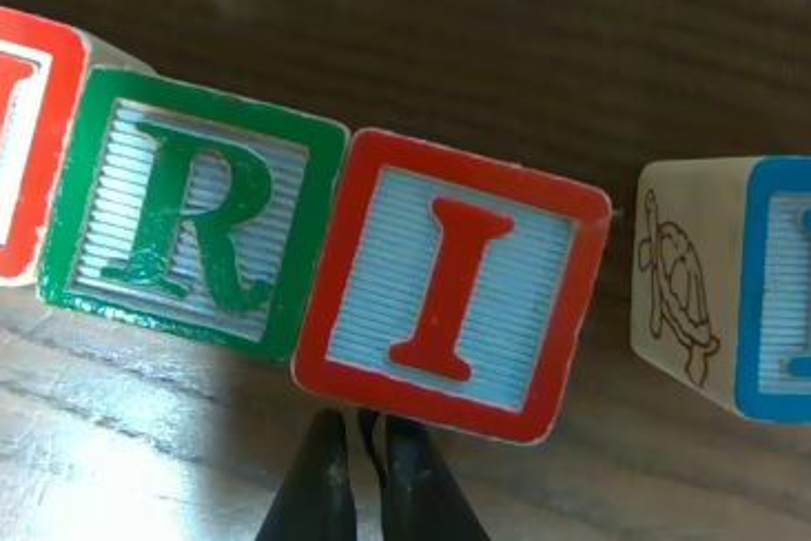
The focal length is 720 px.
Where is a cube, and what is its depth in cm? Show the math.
Location: (200, 167)
Edge pixels: (62, 179), (320, 244)
Apparent size = √((320 − 62)² + (244 − 179)²) = 266 px
Actual size ≈ 2.9 cm
Distance from the camera = focal length × actual size ÷ apparent size = 720 × 2.9 ÷ 266 = 7.8 cm
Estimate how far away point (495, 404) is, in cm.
8.0
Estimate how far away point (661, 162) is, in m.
0.104
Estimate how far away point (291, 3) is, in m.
0.108
